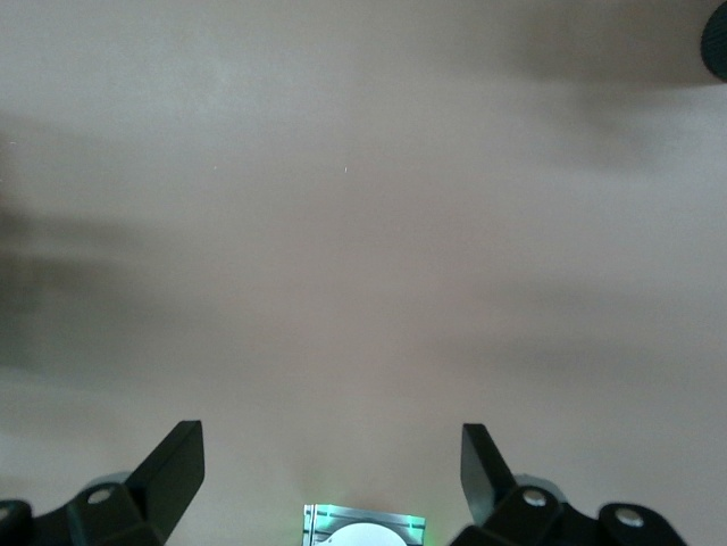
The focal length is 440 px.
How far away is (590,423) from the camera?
0.630m

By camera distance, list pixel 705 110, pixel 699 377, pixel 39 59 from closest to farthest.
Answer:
pixel 705 110, pixel 39 59, pixel 699 377

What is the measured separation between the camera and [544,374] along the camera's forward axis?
61.6 cm

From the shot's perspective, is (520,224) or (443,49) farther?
(520,224)

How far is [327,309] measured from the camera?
0.615 meters

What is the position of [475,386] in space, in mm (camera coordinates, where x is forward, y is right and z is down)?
(628, 156, 159)

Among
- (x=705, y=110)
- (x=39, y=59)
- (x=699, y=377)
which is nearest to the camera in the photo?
(x=705, y=110)

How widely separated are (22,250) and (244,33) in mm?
440

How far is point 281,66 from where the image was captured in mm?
539

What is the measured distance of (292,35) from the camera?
52.9 centimetres

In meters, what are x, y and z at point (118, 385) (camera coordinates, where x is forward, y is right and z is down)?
(0.668, -0.379, 0.169)

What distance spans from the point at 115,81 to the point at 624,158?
2.128 ft

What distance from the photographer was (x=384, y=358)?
62.7 cm

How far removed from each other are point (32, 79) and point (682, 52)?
800mm

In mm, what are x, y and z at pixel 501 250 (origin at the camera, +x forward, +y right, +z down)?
(578, 178, -31)

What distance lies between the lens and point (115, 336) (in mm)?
647

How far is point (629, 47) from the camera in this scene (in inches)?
20.02

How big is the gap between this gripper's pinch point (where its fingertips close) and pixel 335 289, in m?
0.446

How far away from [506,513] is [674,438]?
69.1 cm

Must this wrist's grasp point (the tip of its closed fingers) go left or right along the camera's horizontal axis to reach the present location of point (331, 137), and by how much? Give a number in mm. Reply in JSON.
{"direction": "left", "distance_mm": 34}

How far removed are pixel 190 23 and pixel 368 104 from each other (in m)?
0.239

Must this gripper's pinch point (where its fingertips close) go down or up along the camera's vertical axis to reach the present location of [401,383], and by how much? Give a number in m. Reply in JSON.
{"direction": "down", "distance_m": 0.098}

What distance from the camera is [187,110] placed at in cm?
56.0

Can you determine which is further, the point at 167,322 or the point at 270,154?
the point at 167,322

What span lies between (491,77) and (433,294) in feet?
0.916

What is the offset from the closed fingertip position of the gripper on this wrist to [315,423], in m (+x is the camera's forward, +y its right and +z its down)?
(0.497, -0.066, 0.164)
